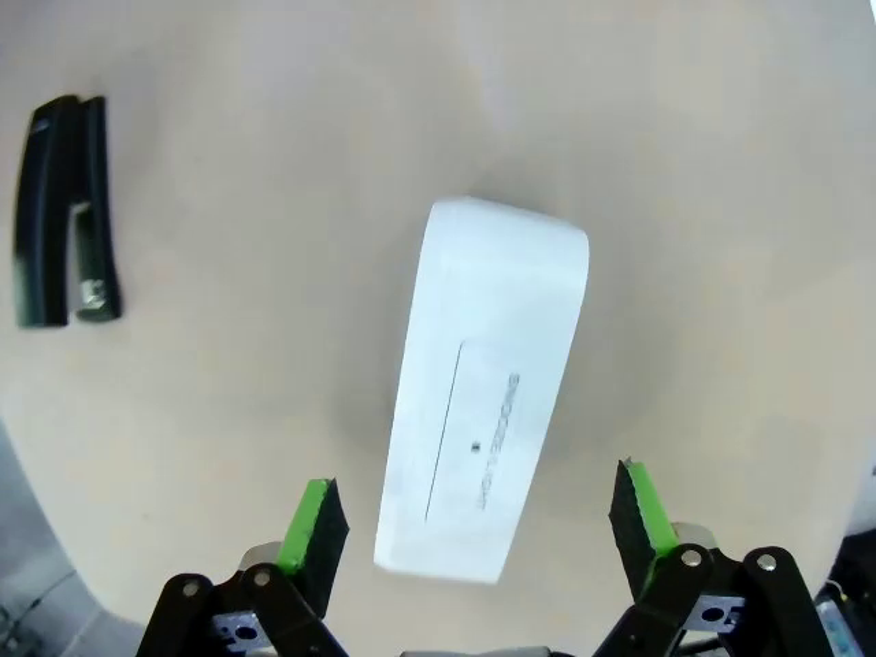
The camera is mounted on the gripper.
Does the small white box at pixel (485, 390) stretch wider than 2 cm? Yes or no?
Yes

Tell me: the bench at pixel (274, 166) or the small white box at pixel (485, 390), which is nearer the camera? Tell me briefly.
The closer one is the small white box.

